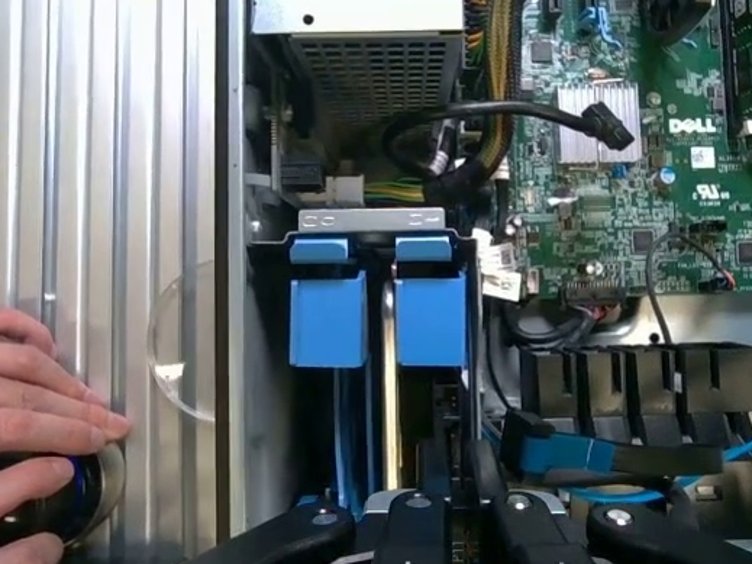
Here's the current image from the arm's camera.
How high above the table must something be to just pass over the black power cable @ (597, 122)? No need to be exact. 90 mm.
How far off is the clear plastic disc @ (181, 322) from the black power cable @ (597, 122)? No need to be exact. 249 mm.
